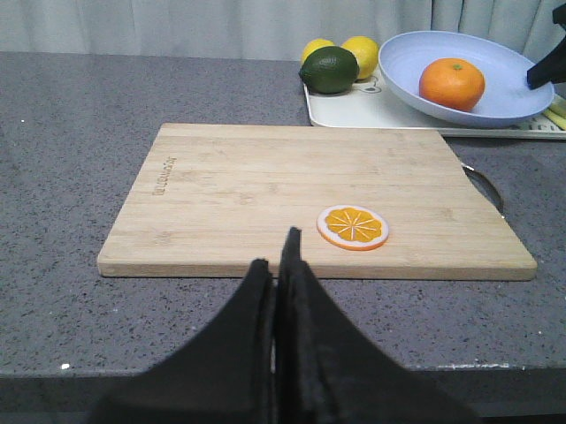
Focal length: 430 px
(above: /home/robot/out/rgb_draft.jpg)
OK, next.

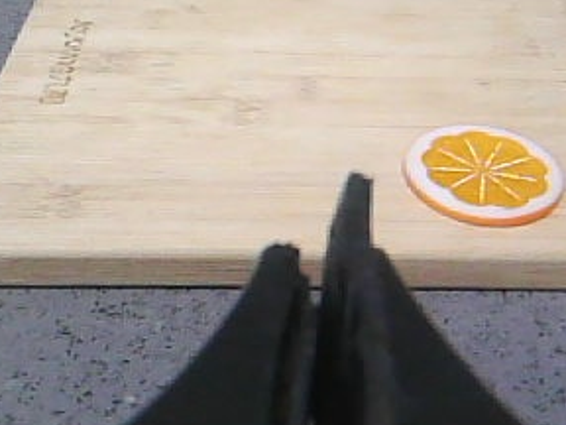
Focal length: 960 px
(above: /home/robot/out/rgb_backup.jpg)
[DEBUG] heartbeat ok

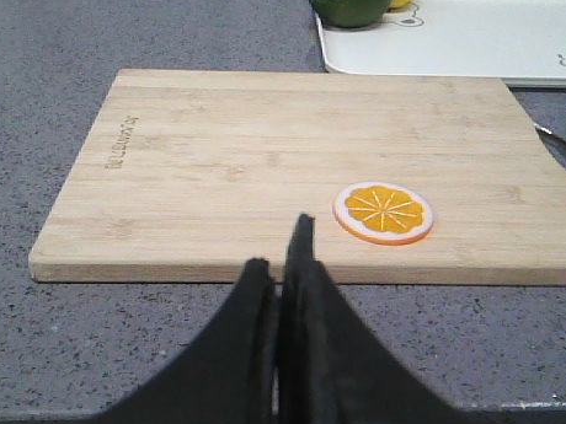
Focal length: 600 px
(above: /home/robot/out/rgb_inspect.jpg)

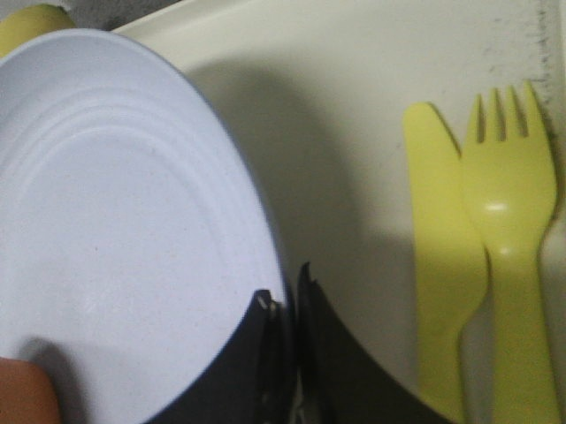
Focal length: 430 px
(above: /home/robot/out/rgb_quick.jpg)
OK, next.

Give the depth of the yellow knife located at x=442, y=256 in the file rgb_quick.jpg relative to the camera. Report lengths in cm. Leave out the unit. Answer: 13.9
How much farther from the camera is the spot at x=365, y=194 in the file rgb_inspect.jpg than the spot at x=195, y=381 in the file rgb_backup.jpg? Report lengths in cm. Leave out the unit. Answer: 27.8
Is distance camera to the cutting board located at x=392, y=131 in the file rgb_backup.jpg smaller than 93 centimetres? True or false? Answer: True
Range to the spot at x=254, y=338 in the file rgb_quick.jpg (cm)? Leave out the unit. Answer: 8.6
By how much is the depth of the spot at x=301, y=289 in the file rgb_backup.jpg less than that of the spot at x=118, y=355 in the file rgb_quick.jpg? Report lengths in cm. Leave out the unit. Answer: 5.8
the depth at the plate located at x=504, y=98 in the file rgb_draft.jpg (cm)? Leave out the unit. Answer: 59.8
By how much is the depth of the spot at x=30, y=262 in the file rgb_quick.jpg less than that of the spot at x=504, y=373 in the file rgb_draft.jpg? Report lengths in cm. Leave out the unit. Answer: 6.3
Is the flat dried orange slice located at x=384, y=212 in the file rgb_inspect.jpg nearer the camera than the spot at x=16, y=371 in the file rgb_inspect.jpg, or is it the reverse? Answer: spot at x=16, y=371 in the file rgb_inspect.jpg
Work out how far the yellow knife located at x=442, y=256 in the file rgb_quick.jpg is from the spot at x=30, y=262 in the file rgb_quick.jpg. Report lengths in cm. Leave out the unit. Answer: 18.5
